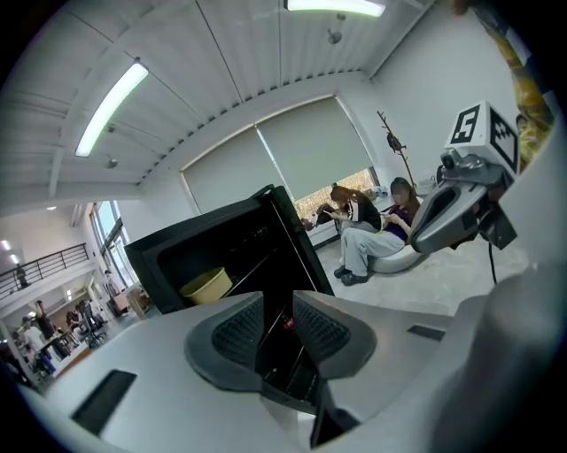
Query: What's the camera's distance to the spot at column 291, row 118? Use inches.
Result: Approx. 81.5 inches
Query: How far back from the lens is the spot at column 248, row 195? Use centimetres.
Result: Approx. 230.5 centimetres
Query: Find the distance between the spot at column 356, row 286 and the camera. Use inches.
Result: Approx. 43.4 inches
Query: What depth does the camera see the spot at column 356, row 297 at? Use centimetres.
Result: Approx. 97.8 centimetres
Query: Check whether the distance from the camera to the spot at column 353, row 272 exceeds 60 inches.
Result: No
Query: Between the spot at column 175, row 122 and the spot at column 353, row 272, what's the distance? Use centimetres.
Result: Approx. 305.4 centimetres
